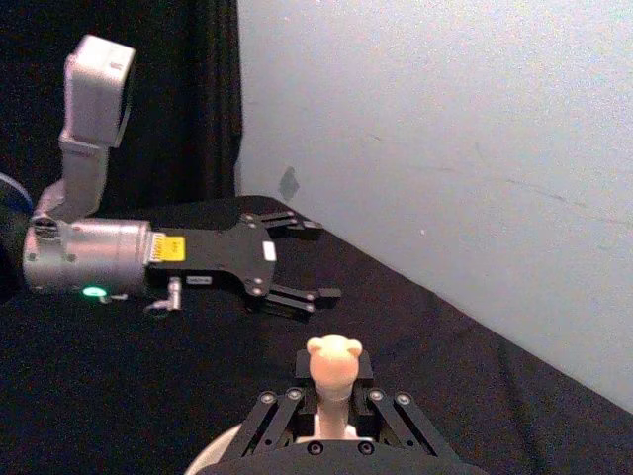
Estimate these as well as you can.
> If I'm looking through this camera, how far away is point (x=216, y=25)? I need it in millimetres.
Around 797 millimetres.
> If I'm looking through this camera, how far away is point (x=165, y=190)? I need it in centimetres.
Depth: 89.0 centimetres.
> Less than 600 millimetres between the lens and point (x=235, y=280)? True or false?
true
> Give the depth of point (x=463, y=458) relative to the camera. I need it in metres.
That's 0.310 metres.
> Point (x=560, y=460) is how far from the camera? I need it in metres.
Estimated at 0.314 metres.
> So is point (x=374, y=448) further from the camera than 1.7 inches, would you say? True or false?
true
